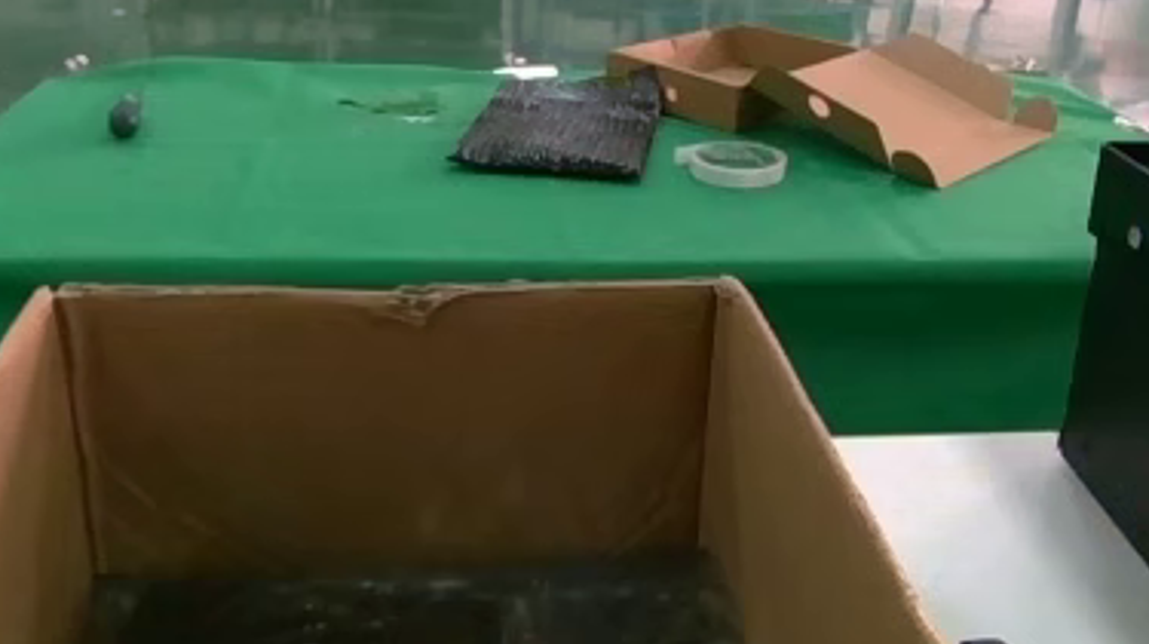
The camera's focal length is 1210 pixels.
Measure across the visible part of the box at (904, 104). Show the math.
Real size ≈ 41.9 cm
Opposite edges: (666, 39), (1038, 142)
Apparent size = √((1038 − 666)² + (142 − 39)²) = 386 px
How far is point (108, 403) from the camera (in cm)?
42.3
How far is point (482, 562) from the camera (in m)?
0.447
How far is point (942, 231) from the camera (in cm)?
97.0
